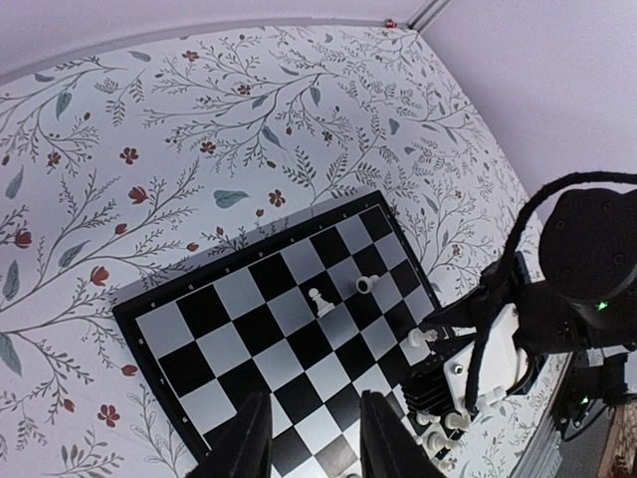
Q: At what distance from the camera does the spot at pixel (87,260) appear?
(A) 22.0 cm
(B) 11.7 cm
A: A
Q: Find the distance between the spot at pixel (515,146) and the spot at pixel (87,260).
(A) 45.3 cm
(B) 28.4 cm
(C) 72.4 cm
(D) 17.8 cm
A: C
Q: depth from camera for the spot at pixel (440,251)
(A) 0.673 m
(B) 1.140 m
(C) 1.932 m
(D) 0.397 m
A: D
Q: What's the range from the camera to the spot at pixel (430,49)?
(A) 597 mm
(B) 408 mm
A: A
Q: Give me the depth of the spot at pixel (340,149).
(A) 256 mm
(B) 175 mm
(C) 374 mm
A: C
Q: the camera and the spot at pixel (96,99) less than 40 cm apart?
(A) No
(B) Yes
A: B
